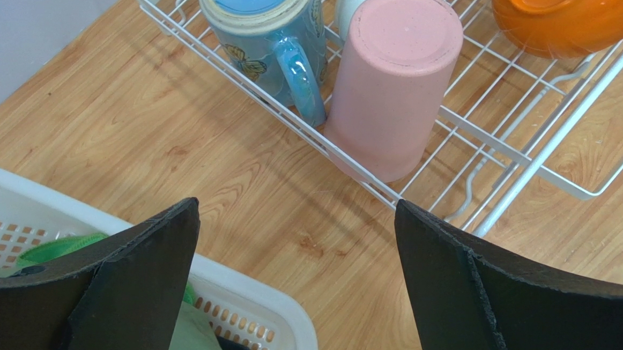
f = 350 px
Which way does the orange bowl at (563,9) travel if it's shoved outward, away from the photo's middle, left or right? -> right
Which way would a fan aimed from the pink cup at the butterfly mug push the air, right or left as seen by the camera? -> left
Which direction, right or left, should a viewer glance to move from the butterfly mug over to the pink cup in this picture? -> right
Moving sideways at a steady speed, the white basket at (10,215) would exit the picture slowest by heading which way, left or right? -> right
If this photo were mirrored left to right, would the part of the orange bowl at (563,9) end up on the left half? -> yes
